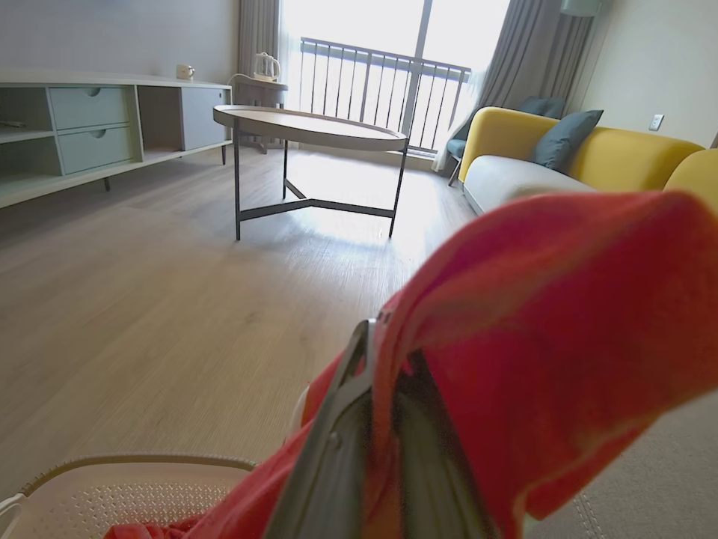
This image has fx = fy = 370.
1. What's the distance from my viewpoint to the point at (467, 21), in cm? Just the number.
333.0
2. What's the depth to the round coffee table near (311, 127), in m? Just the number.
1.409
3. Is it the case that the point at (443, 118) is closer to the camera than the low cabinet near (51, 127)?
no
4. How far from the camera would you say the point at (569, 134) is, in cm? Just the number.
221.0
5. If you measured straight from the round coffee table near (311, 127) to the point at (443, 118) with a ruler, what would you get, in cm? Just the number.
262.4
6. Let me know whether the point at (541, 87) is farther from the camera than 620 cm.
no
